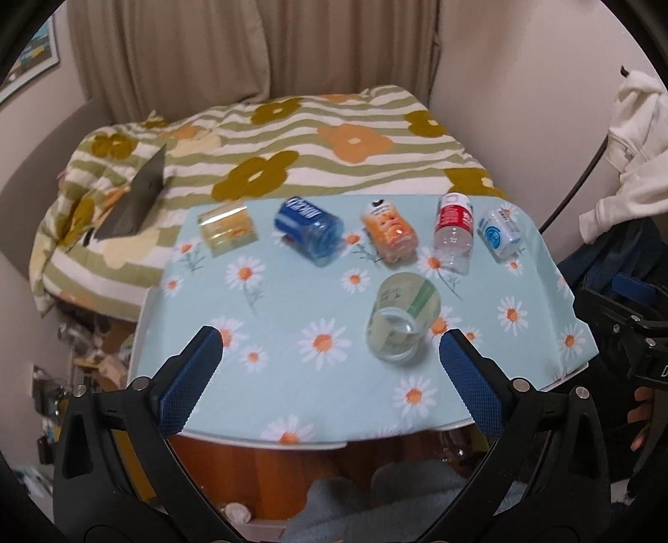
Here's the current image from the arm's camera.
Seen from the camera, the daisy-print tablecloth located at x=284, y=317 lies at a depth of 33.0 centimetres.
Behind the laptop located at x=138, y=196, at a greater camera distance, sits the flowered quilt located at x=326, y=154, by 21.4 centimetres.
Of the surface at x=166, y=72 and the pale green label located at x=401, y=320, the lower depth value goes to the pale green label located at x=401, y=320.
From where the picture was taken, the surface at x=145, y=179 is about 64.9 centimetres away.
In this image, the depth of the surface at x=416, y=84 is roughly 127.4 centimetres.
